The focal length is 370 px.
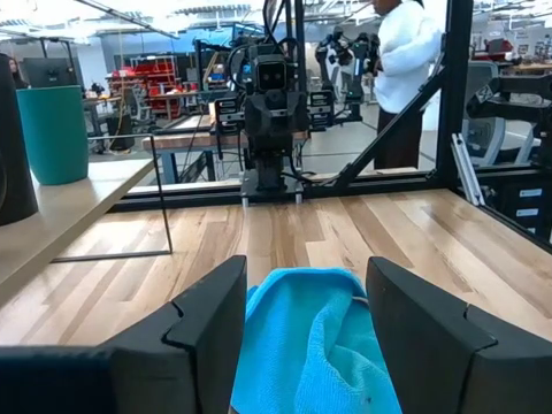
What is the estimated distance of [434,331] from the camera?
0.068 m

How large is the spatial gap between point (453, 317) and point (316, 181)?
29.12 inches

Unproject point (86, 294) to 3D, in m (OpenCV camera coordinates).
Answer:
(-0.244, 0.114, 0.479)

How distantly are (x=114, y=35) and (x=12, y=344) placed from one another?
5.075 meters

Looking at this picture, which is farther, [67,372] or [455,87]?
[455,87]

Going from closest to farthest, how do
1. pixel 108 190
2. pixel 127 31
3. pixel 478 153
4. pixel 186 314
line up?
1. pixel 186 314
2. pixel 108 190
3. pixel 478 153
4. pixel 127 31

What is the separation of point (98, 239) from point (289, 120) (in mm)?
390

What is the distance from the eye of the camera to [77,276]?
1.738ft

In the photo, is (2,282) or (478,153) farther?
(478,153)

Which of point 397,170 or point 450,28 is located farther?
point 397,170

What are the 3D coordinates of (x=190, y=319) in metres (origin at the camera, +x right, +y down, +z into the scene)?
(-0.016, 0.021, 0.069)

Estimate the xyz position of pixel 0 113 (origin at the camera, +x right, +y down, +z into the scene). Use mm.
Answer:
(-215, -73, 291)

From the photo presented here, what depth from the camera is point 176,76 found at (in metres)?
4.578

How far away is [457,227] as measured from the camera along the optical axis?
1.969 feet

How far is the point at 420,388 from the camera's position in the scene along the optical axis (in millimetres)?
74

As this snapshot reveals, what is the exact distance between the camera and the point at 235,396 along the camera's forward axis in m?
0.297

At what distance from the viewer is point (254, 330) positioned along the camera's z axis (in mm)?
322

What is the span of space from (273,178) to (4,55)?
1.748ft

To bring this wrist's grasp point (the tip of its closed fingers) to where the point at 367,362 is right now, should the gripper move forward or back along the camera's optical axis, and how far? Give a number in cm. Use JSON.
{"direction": "forward", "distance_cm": 18.8}

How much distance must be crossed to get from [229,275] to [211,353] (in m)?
0.024

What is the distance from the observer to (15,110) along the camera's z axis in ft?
1.006

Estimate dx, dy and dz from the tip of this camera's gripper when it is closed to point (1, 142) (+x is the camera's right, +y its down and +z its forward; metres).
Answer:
(-0.227, -0.071, 0.184)

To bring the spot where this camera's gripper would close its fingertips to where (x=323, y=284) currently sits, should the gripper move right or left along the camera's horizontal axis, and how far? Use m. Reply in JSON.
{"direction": "right", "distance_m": 0.036}

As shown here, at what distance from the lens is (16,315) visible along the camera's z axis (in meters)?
0.443

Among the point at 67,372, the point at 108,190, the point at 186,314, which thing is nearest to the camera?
the point at 67,372

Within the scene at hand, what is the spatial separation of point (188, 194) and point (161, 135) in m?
1.228

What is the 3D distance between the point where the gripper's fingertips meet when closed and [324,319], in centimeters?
23.4
